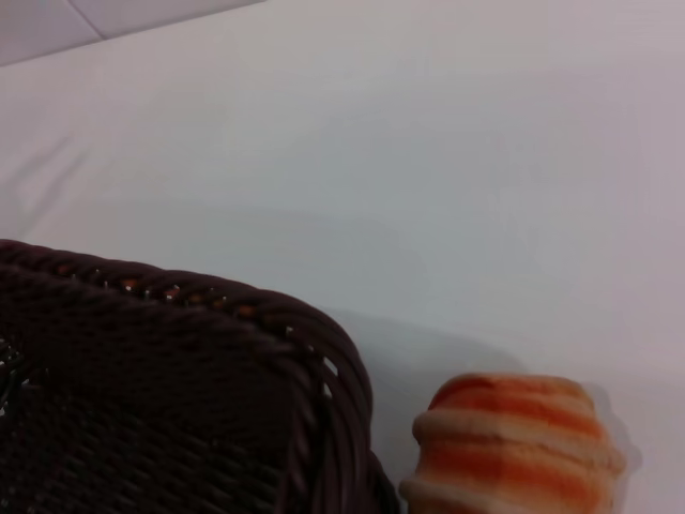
Input: What's the distance to the table at (428, 162) from the camera position? Give it in cm. Format: JSON
Output: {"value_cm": 31.8}
Input: closer one? the basket at (171, 396) / the surface at (667, 391)
Format: JSON
Output: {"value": "surface at (667, 391)"}
Input: Need depth of the surface at (230, 59) from the camera. Give it in cm. Format: JSON
Output: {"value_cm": 46.5}
Input: Work out how far the surface at (56, 381) is from the camera's viewpoint. Give it in cm. Format: JSON
Output: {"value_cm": 34.7}
